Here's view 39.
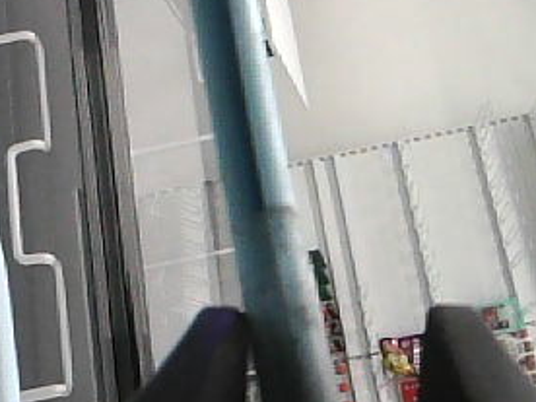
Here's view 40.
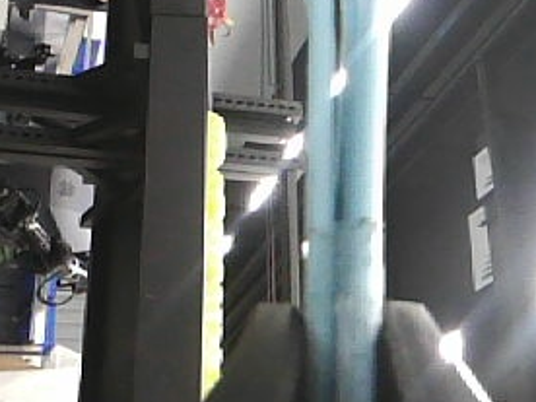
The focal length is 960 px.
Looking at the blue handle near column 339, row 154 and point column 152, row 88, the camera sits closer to the blue handle near column 339, row 154.
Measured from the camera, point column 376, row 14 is 13 centimetres away.
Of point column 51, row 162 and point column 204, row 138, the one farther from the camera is point column 51, row 162.
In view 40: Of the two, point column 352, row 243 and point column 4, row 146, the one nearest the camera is point column 352, row 243.
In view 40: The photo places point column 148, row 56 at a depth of 165 centimetres.
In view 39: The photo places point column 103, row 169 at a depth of 93 centimetres.
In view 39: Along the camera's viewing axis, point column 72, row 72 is 93 centimetres out.
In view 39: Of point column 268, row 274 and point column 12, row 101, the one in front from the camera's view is point column 268, row 274.
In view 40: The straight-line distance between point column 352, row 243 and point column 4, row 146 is 188 centimetres.
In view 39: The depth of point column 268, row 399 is 11 centimetres.
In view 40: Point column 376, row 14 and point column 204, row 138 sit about 147 centimetres from each other.
